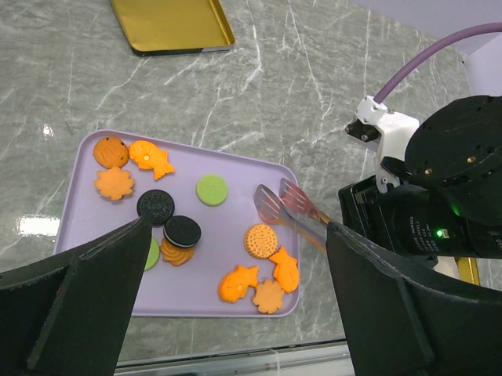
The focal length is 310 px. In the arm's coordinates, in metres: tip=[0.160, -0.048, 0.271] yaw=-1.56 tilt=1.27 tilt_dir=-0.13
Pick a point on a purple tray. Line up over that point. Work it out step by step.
Purple tray: at (183, 290)
Going straight down, the gripper lands at: (158, 271)
Offset right in the picture ≈ 0.033 m
Offset up in the picture ≈ -0.020 m
Picture right, in the arm's axes = (cos(yaw), sin(yaw)) = (cos(-1.56), sin(-1.56)) = (0.011, -1.000)
Picture up, in the arm's axes = (-sin(yaw), cos(yaw)) = (1.000, 0.011)
Move = offset right · picture right + offset up · picture up = 0.033 · (0.011, -1.000) + (-0.020) · (1.000, 0.011) = (-0.020, -0.033) m
New position = tip + move = (0.160, -0.048) + (-0.020, -0.033) = (0.140, -0.081) m
Length of the move = √((-0.020)² + (-0.033)²) = 0.039 m
Lined up already (within 0.02 m)? 0.039 ≥ 0.02, so no
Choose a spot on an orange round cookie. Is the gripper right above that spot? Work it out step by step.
Orange round cookie: at (260, 238)
Going straight down, the gripper lands at: (158, 271)
Offset right in the picture ≈ 0.132 m
Offset up in the picture ≈ 0.051 m
Picture right, in the arm's axes = (cos(yaw), sin(yaw)) = (cos(-1.56), sin(-1.56)) = (0.011, -1.000)
Picture up, in the arm's axes = (-sin(yaw), cos(yaw)) = (1.000, 0.011)
Move = offset right · picture right + offset up · picture up = 0.132 · (0.011, -1.000) + 0.051 · (1.000, 0.011) = (0.052, -0.131) m
New position = tip + move = (0.160, -0.048) + (0.052, -0.131) = (0.212, -0.179) m
Length of the move = √(0.052² + (-0.131)²) = 0.141 m
Lined up (within 0.02 m)? 0.141 ≥ 0.02, so no
